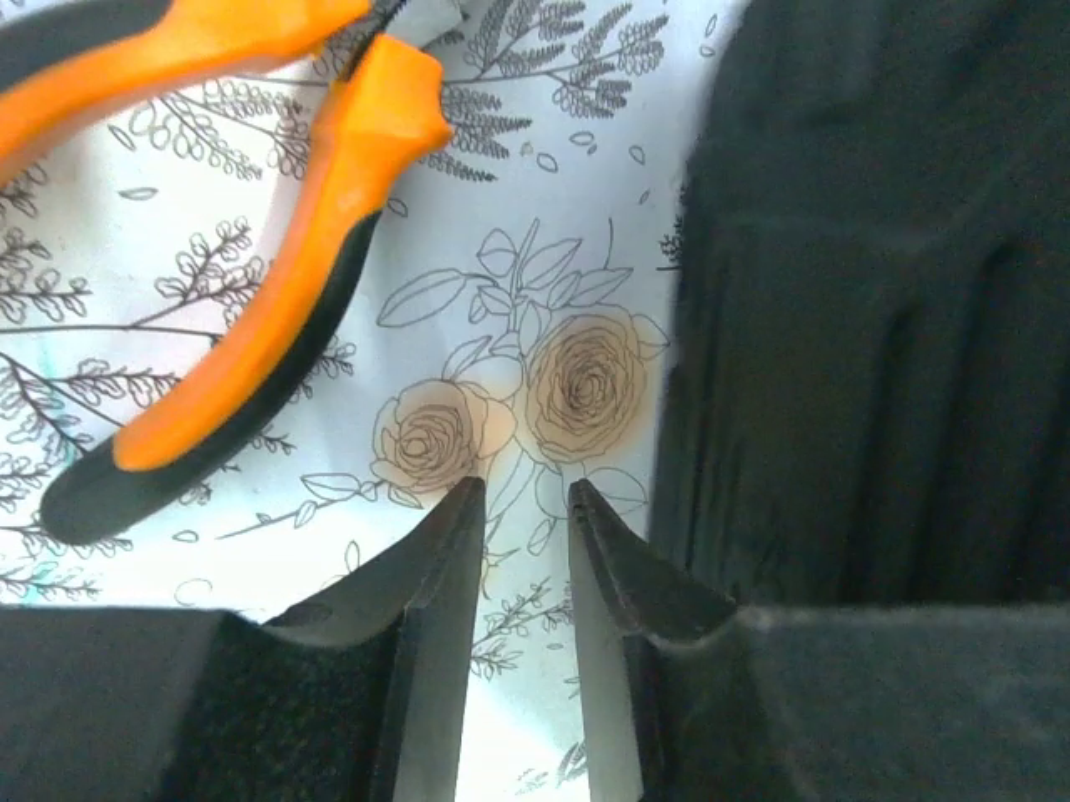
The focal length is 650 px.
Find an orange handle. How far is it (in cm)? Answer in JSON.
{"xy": [380, 121], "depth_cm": 9.8}
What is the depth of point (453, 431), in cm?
14.3
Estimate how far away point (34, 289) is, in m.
0.096
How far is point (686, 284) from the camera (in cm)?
16.8
